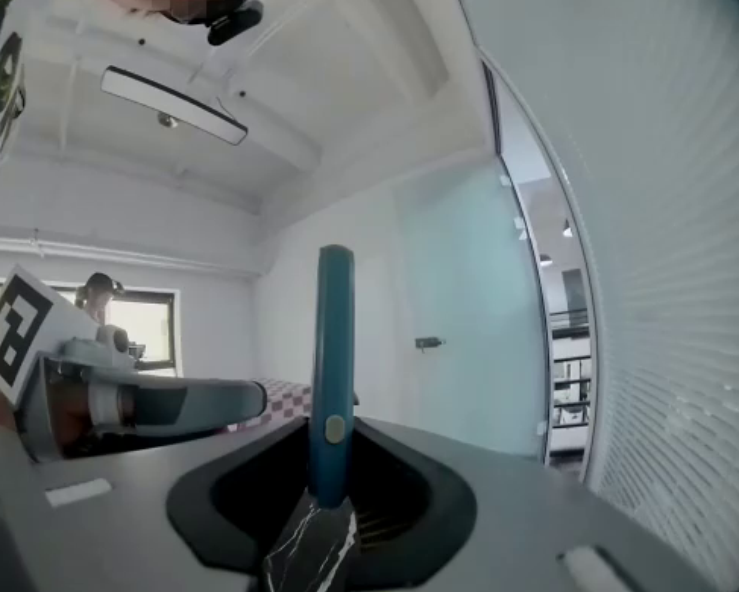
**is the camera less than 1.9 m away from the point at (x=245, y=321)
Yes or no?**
No

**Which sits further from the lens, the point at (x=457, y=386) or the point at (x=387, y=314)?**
I think the point at (x=387, y=314).

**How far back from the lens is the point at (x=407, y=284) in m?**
It's 1.84 m away.

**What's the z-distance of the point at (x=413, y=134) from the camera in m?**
Maybe 2.02 m.

